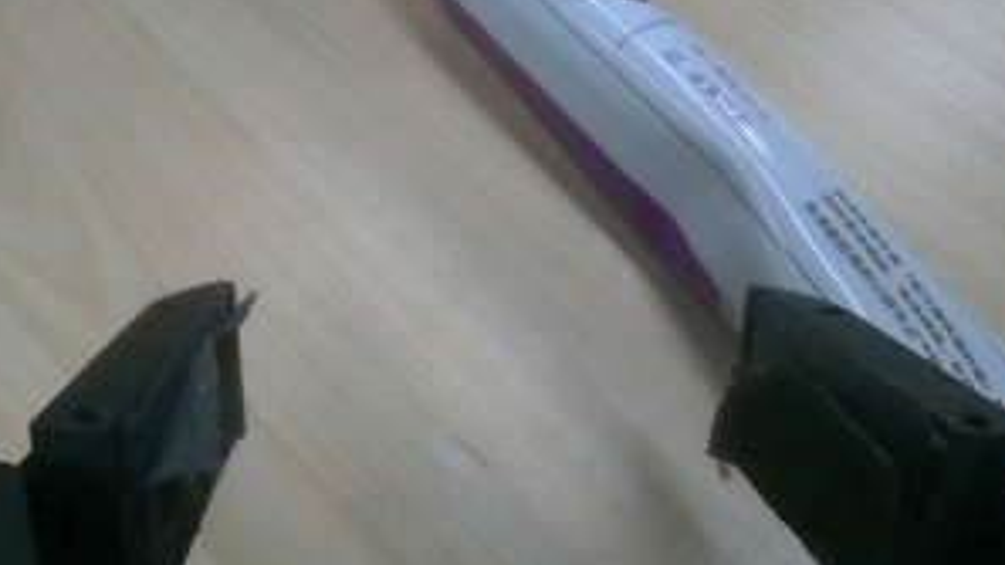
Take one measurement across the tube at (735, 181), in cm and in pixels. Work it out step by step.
Physical size: about 3.2 cm
Opposite edges: (660, 257), (789, 128)
Size in the image = sqrt((789 - 660)^2 + (257 - 128)^2) = 182 px
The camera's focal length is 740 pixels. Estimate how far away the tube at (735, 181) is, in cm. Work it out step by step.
Distance = focal length * physical size / size in the image = 740 * 3.2 / 182 = 13.0 cm
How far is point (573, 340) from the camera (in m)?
0.138
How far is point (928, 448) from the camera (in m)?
0.064
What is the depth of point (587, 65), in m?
0.137
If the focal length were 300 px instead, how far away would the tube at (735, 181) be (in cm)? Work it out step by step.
Distance = focal length * physical size / size in the image = 300 * 3.2 / 182 = 5.3 cm
